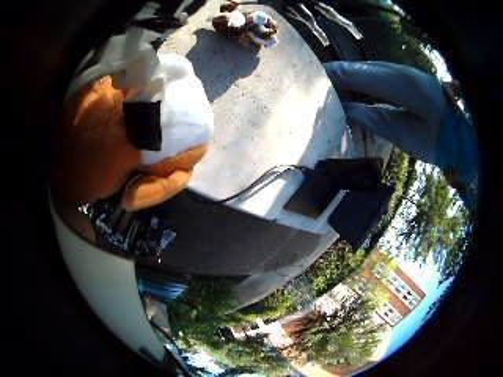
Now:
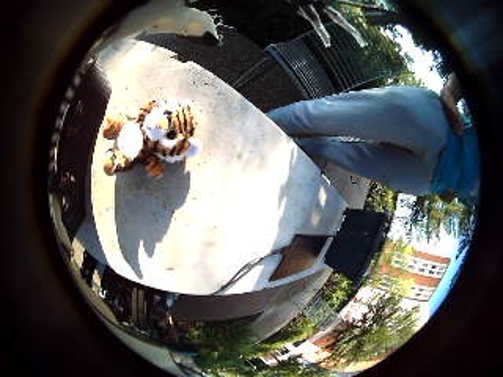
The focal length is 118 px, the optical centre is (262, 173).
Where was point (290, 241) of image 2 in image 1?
[313, 164]
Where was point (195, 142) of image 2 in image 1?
[276, 38]
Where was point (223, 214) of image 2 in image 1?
[274, 101]
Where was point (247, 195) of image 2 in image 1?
[294, 96]
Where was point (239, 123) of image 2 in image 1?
[297, 47]
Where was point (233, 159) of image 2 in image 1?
[290, 65]
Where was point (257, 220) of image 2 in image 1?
[295, 123]
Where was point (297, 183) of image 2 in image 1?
[329, 114]
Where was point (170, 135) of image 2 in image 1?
[266, 25]
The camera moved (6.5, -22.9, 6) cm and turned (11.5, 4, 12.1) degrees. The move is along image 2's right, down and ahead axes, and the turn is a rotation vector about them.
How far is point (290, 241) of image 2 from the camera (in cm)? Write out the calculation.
Match in image 1: (313, 164)
Lens distortion: too large to triangulate
Depth ≈ 40.5 cm
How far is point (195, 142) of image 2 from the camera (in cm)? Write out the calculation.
Match in image 1: (276, 38)
Lens distortion: too large to triangulate
Depth ≈ 18.0 cm
